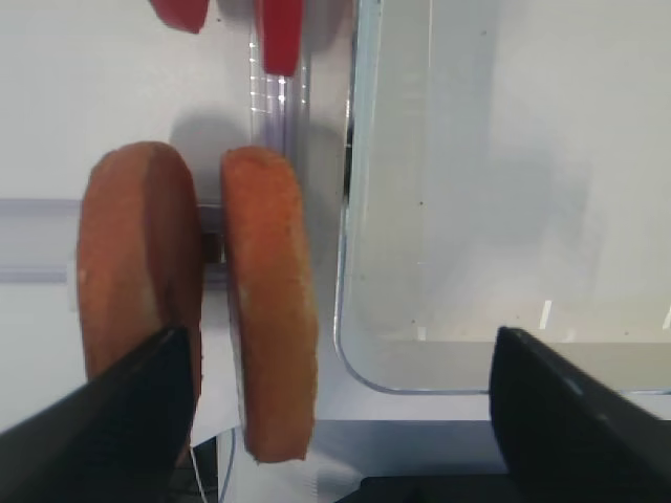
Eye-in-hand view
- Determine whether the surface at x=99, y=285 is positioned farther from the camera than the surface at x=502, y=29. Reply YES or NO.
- NO
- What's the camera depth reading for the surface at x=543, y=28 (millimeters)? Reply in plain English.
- About 184 millimetres from the camera.
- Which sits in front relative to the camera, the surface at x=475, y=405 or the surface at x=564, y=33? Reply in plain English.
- The closer one is the surface at x=564, y=33.
